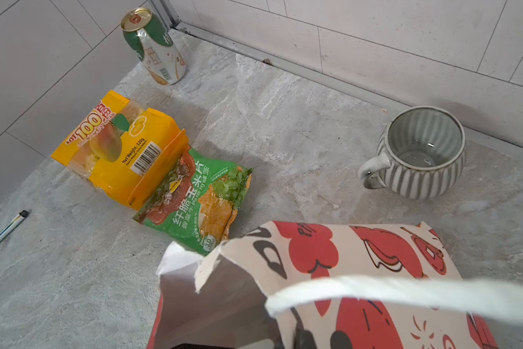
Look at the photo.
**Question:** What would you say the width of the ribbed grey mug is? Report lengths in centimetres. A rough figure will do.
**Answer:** 9

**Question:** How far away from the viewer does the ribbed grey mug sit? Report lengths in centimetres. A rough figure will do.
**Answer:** 34

